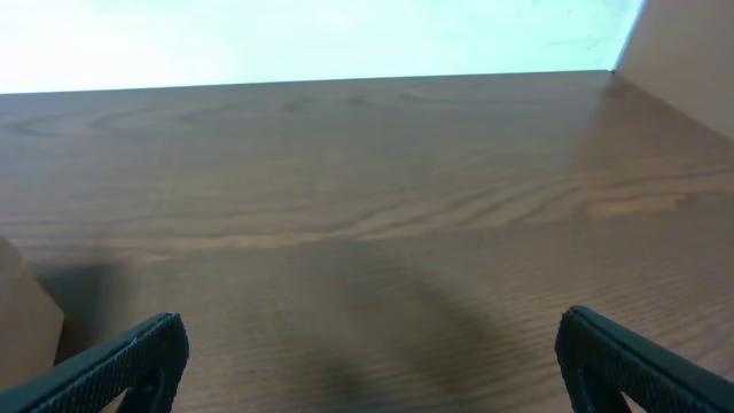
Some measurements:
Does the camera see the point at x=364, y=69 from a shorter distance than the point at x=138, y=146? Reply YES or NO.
NO
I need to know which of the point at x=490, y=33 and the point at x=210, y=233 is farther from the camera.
Farther: the point at x=490, y=33
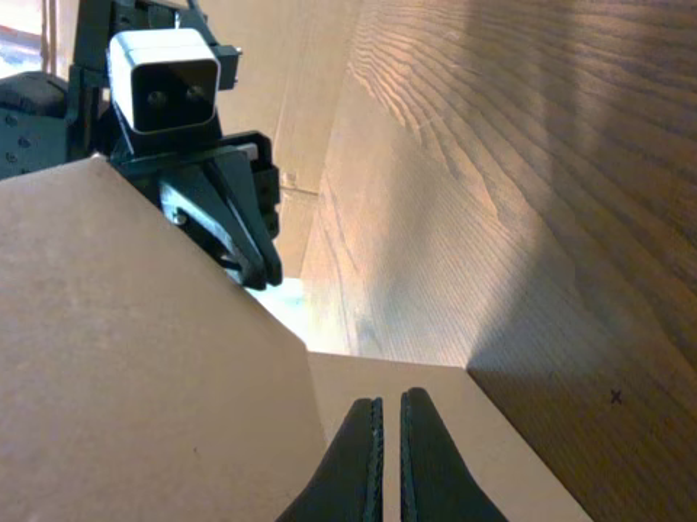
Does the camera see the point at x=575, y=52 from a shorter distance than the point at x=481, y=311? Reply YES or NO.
YES
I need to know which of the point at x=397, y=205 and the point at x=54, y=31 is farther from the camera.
Farther: the point at x=54, y=31
